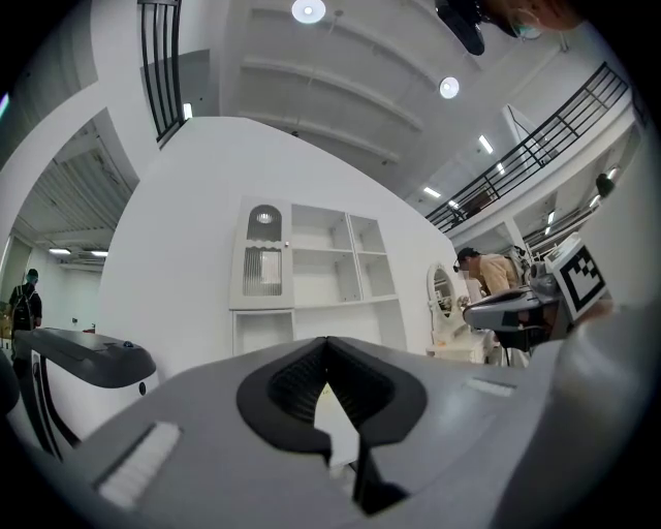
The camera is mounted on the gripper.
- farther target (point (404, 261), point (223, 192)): Point (404, 261)
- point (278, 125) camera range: 341.0 centimetres
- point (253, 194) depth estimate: 110.8 centimetres
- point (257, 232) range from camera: 76.8 centimetres
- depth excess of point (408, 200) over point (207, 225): 432.3 centimetres
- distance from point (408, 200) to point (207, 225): 614.1 centimetres
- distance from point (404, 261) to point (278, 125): 476.2 centimetres
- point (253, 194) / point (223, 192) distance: 23.7 centimetres
